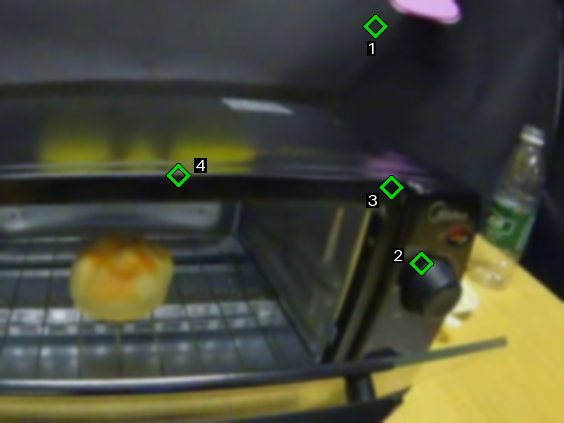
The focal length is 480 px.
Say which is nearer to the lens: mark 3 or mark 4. mark 4
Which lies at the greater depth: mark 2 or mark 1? mark 1
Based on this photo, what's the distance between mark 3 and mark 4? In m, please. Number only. 0.095
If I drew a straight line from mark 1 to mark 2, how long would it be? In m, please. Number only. 0.586
